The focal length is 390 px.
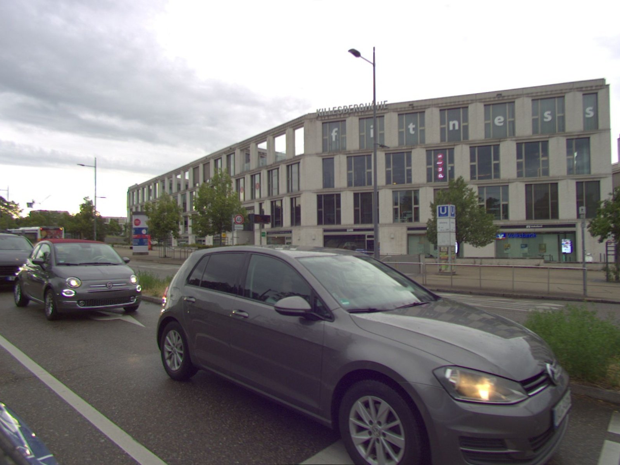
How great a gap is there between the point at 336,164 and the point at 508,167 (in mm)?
17118

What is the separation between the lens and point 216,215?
26.8 metres

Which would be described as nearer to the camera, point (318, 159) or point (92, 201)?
point (318, 159)

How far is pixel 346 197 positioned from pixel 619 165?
39.9 meters

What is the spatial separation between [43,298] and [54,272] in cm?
59

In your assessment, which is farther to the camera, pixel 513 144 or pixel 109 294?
pixel 513 144

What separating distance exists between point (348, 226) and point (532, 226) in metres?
17.7

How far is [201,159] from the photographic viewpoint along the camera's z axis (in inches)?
2596

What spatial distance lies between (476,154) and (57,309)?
3846 centimetres

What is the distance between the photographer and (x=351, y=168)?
41.9m

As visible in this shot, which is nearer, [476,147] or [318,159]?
[476,147]

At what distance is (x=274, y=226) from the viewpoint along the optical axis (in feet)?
160

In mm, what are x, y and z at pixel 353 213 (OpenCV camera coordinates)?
(4815, -2032, 42013)

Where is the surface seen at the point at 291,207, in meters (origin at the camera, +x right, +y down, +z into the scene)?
(-2.24, -2.87, 46.25)

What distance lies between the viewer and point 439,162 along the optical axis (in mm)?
39300

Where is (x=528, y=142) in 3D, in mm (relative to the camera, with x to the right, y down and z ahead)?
(20984, -8340, 36466)

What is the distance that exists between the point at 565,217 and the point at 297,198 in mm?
26976

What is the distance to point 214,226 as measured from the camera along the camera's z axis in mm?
27756

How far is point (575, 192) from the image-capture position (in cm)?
3483

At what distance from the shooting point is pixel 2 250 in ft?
43.2

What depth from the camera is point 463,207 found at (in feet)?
99.0

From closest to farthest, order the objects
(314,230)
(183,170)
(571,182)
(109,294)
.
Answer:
(109,294), (571,182), (314,230), (183,170)

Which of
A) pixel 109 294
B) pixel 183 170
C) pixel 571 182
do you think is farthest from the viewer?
pixel 183 170
